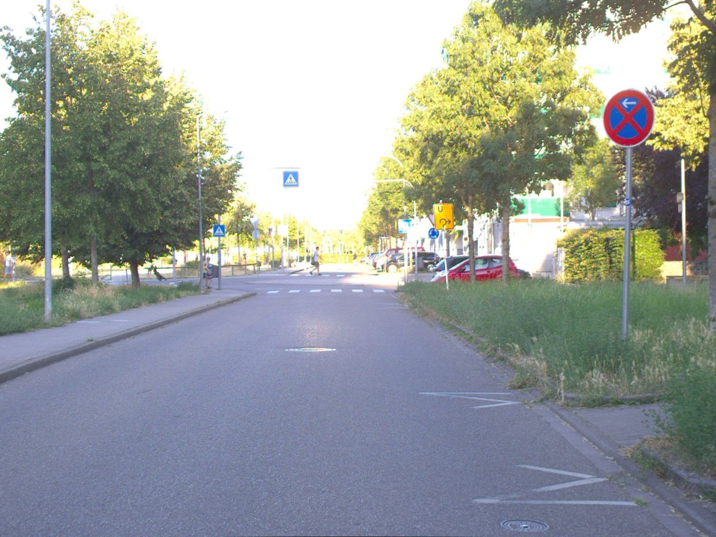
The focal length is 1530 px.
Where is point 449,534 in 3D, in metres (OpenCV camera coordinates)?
(0.49, 1.42, 8.22)

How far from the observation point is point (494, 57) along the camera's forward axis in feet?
135

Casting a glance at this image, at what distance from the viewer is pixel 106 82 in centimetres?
4299

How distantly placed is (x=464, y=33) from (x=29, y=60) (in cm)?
1250

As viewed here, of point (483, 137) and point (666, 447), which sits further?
point (483, 137)

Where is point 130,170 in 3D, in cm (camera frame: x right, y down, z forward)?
(-628, -269, 4237)

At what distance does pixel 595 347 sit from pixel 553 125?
25381 mm

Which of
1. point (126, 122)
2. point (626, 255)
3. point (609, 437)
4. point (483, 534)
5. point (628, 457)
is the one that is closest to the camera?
point (483, 534)

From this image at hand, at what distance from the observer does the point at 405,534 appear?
323 inches

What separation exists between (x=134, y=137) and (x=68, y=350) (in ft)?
71.3

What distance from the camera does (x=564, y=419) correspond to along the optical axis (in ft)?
45.2

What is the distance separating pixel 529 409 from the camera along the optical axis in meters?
14.7

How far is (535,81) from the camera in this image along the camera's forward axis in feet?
133

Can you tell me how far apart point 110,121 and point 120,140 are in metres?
0.77

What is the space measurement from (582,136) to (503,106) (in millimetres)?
2482

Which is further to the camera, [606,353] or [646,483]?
[606,353]

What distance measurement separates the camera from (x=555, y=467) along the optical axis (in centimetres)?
1077

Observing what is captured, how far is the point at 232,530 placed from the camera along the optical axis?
8210 millimetres

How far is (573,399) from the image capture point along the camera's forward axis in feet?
47.7

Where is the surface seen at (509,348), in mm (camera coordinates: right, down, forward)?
(2074, 1084, 20926)

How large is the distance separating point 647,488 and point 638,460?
93 cm

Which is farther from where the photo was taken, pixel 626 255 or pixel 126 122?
pixel 626 255

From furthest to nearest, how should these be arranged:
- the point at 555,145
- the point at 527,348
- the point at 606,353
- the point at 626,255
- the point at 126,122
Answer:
the point at 626,255, the point at 126,122, the point at 555,145, the point at 527,348, the point at 606,353
